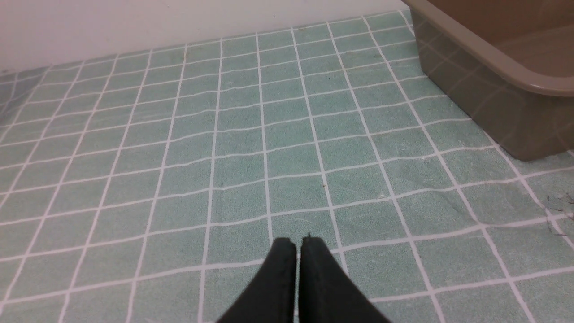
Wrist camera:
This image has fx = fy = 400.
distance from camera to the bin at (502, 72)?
around 0.254 metres
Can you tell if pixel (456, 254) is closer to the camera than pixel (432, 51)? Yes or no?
yes
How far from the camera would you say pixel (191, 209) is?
around 0.326 metres
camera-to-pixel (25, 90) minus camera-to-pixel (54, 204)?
around 0.167 metres
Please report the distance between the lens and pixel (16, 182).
around 0.382 metres
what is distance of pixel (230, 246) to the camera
around 0.293 metres
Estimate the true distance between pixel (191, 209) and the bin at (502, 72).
around 0.242 metres
